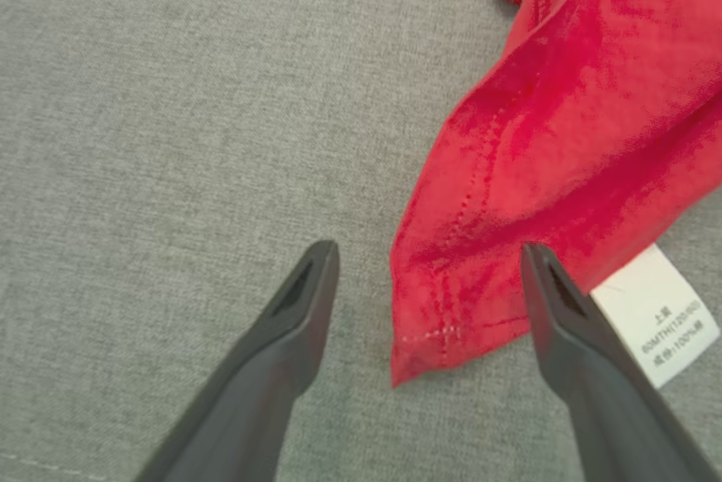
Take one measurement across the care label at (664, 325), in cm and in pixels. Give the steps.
Real span ≈ 3.2 cm
Opposite edges: (621, 268), (692, 362)
Span in pixels = √((692 - 621)² + (362 - 268)²) = 118 px
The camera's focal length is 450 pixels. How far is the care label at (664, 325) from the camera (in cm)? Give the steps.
Depth = focal length × real span / span in pixels = 450 × 3.2 / 118 = 12.2 cm
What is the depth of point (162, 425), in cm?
11.5
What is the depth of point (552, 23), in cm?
12.2
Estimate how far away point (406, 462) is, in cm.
11.6
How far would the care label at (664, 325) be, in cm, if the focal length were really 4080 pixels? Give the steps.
Depth = focal length × real span / span in pixels = 4080 × 3.2 / 118 = 110.6 cm
